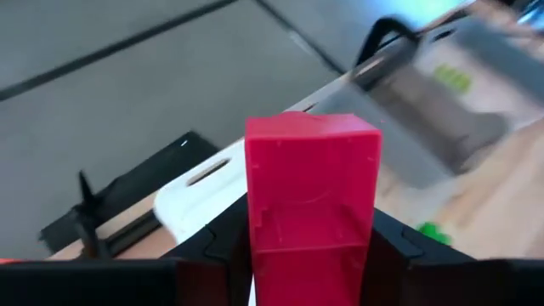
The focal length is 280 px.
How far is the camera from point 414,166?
1.168ft

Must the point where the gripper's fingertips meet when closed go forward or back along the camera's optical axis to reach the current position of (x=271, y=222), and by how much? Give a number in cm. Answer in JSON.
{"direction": "back", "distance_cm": 3.6}

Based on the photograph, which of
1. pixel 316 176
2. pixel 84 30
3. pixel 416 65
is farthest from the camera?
pixel 84 30

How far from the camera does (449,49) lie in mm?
536

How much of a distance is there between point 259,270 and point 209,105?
1522 mm

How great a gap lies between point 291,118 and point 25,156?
1717mm

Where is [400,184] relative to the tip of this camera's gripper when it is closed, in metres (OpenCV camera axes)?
(0.172, 0.023, 0.284)

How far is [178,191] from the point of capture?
30.1 centimetres

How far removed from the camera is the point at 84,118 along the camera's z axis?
1.430 m

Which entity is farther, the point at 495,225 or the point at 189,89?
the point at 189,89

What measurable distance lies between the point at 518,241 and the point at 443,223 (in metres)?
0.101

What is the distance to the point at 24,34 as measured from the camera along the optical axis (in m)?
1.667

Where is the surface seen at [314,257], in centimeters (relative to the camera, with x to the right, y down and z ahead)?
(1.1, 2.7, 7.2)

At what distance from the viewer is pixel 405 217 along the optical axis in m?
0.373

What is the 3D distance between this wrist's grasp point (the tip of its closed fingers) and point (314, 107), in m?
0.277

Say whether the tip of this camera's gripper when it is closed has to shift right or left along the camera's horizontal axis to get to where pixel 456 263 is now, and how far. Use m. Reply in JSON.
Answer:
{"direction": "right", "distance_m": 0.020}

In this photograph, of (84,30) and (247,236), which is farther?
(84,30)

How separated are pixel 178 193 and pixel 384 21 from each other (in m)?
0.476

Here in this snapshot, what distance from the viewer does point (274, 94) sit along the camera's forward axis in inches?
62.52

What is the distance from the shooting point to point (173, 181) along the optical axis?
0.936 feet

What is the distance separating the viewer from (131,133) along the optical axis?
1409mm

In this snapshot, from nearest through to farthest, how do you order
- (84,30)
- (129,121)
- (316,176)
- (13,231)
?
1. (316,176)
2. (13,231)
3. (129,121)
4. (84,30)

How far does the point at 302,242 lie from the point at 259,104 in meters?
1.510

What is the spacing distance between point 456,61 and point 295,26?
153.5cm

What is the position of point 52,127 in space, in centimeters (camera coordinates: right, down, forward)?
(-113.5, -14.7, 139.6)

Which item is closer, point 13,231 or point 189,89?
point 13,231

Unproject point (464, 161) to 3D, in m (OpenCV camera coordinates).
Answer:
(0.247, 0.008, 0.353)
